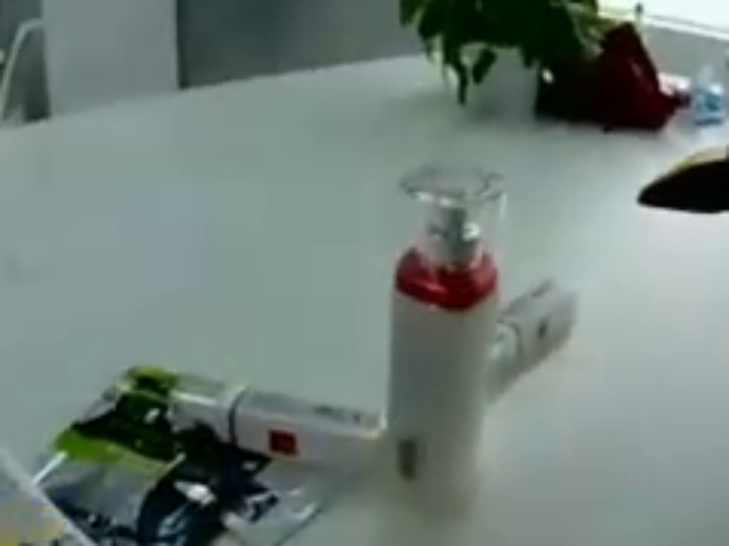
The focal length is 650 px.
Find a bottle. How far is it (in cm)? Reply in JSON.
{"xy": [443, 276], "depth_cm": 26.3}
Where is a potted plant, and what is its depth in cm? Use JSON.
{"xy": [526, 16], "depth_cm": 103.3}
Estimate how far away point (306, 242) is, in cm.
60.4
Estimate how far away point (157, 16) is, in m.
2.921
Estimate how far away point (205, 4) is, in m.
3.593
